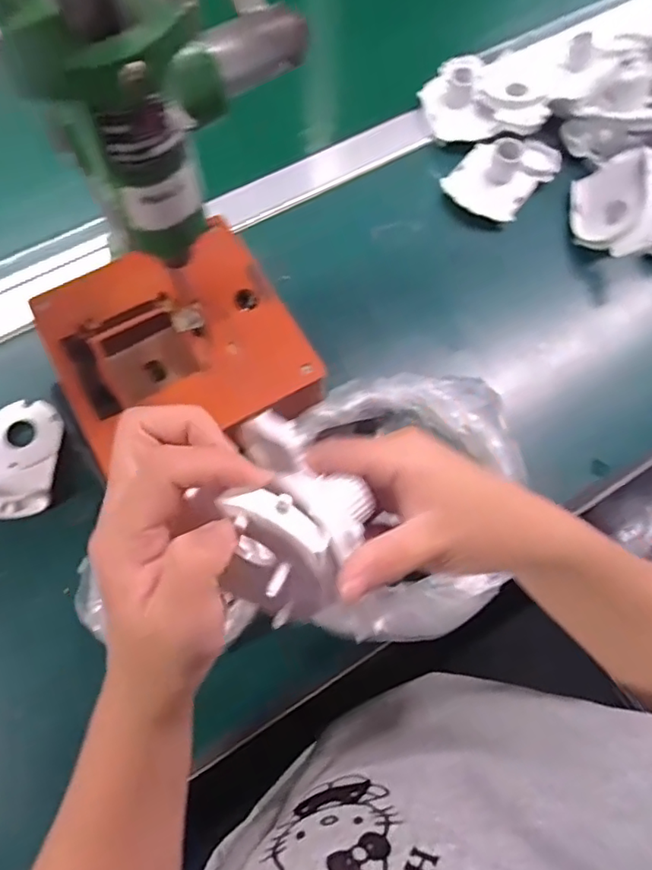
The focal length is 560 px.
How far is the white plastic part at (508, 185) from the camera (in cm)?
50.9
